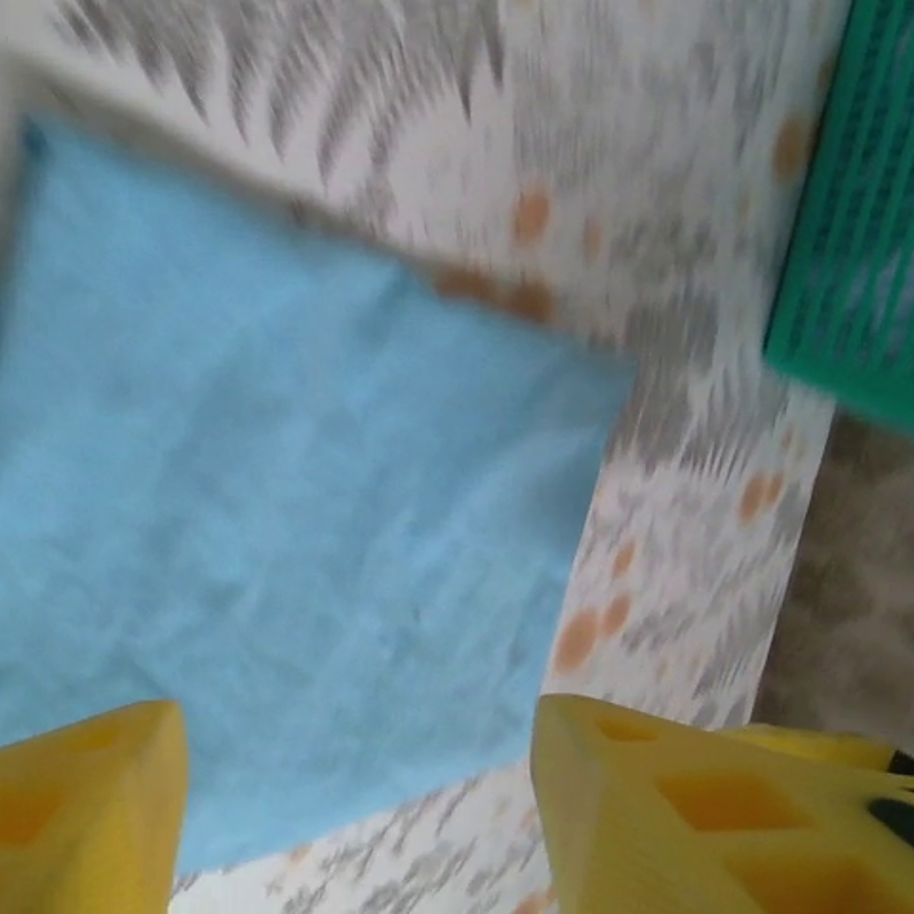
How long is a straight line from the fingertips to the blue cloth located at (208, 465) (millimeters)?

124mm.

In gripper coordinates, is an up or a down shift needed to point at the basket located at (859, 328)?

Down.

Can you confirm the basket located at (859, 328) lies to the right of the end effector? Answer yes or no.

Yes.

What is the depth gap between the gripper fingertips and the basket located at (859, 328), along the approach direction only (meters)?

0.34m.

